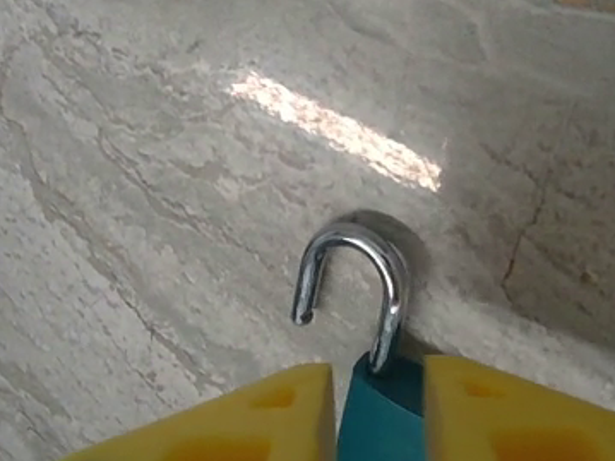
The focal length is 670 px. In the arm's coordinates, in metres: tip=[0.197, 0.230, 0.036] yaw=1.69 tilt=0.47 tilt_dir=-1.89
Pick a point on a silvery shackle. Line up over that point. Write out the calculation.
Silvery shackle: pixel (396, 283)
Going straight down, the gripper lands at: (434, 316)
Offset right in the image ≈ -0.005 m
Offset up in the image ≈ 0.007 m
Image right, in the arm's axes = (cos(yaw), sin(yaw)) = (cos(1.69), sin(1.69)) = (-0.119, 0.993)
Image up, in the arm's axes = (-sin(yaw), cos(yaw)) = (-0.993, -0.119)
Move = offset right * image right + offset up * image up = -0.005 * (-0.119, 0.993) + 0.007 * (-0.993, -0.119) = (-0.006, -0.006) m
New position = tip + move = (0.197, 0.230) + (-0.006, -0.006) = (0.191, 0.224) m
Distance to move = sqrt((-0.006)^2 + (-0.006)^2) = 0.008 m
Already lined up (within 0.02 m)? 0.008 < 0.02, so yes
